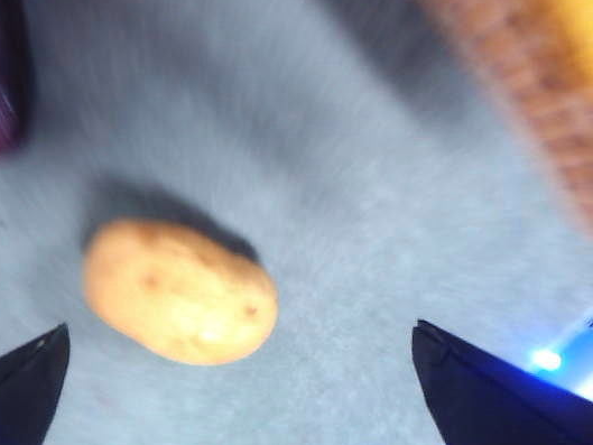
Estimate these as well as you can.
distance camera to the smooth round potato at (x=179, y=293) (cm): 22.0
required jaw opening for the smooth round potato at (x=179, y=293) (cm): 5.7
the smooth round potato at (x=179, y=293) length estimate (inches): 3.7
